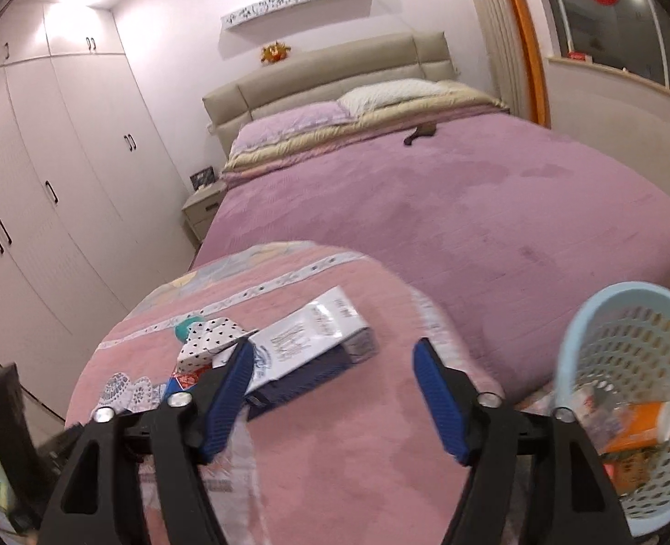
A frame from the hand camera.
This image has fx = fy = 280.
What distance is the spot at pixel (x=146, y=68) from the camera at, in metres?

1.429 m

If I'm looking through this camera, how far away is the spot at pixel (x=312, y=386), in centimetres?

21.7 cm

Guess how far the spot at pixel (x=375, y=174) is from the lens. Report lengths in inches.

38.4 in

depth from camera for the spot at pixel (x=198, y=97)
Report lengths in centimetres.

170.3 cm

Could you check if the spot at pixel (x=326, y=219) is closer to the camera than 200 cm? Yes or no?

yes

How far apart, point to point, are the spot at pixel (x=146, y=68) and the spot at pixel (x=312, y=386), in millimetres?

2578 mm

